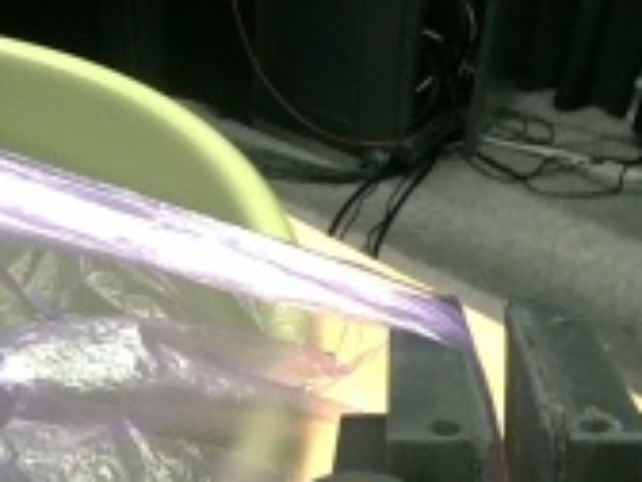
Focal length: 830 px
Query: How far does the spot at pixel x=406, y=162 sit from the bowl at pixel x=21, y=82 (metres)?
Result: 1.58 m
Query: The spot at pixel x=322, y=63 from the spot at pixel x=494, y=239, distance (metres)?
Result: 0.47 m
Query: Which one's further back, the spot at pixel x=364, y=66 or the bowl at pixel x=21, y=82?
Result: The spot at pixel x=364, y=66
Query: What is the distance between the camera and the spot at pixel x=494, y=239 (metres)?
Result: 1.63 m
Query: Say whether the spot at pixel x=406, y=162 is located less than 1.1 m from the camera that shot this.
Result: Nope
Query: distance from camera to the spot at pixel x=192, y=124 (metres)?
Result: 0.18 m
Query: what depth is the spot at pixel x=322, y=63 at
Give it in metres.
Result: 1.56 m
